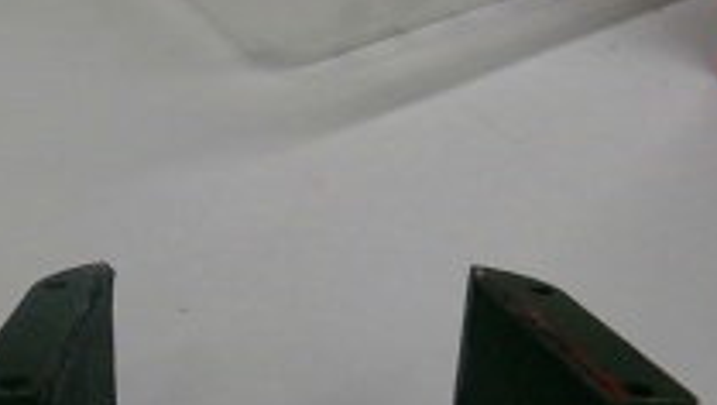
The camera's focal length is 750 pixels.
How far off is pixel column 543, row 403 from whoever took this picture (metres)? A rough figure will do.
0.09m.
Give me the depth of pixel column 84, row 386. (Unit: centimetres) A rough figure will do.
It's about 8cm away.
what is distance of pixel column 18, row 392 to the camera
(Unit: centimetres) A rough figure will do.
It's about 7cm away.
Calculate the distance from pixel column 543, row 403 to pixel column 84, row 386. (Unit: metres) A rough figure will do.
The distance is about 0.05m.
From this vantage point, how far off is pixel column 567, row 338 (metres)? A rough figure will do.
Approximately 0.09m.
